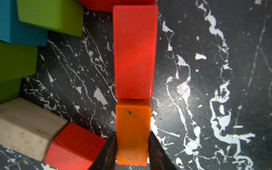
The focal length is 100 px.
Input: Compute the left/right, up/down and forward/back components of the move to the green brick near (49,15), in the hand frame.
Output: left 0.054 m, then up 0.097 m, then forward 0.011 m
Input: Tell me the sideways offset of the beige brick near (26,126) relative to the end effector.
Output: left 0.102 m
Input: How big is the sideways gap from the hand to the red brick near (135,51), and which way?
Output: right 0.001 m
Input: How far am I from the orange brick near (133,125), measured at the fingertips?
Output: roughly 0.025 m
